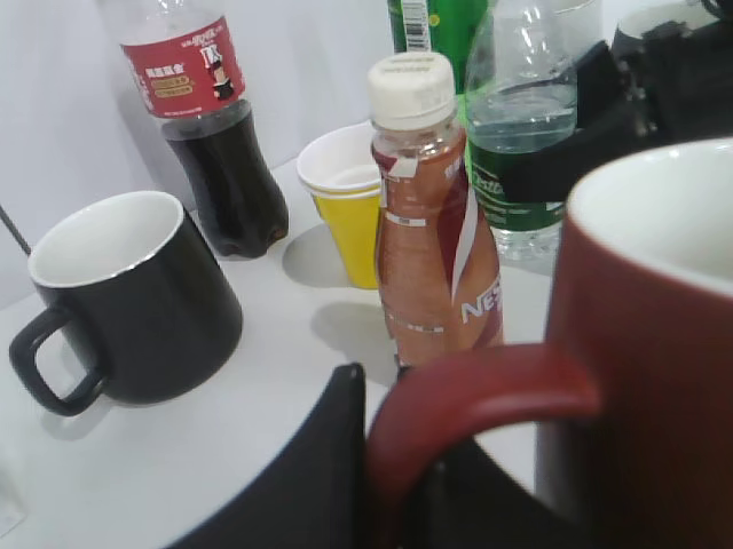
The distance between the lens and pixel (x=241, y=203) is 0.372 meters.
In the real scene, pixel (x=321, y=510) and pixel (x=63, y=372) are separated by 0.328 meters, point to point.
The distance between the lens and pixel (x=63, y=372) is 0.341 meters.
